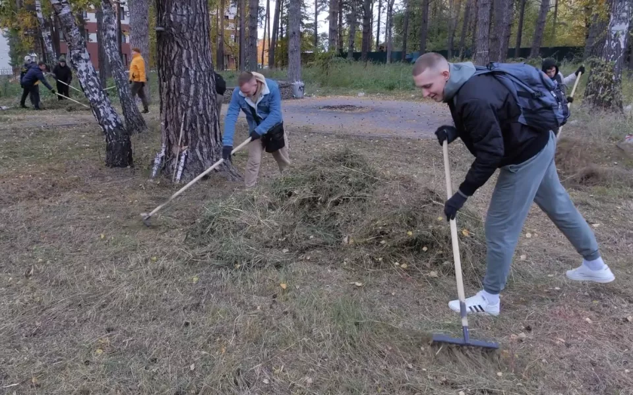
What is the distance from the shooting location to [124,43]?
50031 millimetres

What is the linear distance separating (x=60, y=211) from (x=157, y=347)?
290 cm

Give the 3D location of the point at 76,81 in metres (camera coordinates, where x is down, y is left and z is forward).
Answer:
(-5.90, 12.22, 24.42)

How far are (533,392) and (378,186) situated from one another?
7.92 feet

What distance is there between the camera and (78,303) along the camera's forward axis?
3418mm

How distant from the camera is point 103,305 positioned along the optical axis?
3.40 metres

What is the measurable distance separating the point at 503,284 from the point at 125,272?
9.35 ft

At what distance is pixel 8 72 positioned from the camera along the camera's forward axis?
1602 inches

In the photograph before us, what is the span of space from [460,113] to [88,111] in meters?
13.5

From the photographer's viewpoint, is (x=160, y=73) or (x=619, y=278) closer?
(x=619, y=278)

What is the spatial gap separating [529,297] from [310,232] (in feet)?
6.13

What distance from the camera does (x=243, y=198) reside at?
477 centimetres

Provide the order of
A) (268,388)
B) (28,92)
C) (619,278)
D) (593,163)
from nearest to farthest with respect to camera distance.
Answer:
(268,388) → (619,278) → (593,163) → (28,92)

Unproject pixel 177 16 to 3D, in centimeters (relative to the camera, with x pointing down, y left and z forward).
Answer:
(-218, 166, 574)

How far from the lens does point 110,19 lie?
9.43 meters

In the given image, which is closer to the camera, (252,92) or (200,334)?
(200,334)

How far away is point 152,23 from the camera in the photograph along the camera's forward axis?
34.5 m

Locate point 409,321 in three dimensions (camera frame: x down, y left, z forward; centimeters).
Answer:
(83, -62, 318)

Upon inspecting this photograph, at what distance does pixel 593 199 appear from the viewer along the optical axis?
566 cm

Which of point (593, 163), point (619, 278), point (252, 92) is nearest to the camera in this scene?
point (619, 278)

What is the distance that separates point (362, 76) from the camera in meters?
22.2

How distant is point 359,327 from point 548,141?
168 cm

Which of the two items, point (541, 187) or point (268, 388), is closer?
point (268, 388)
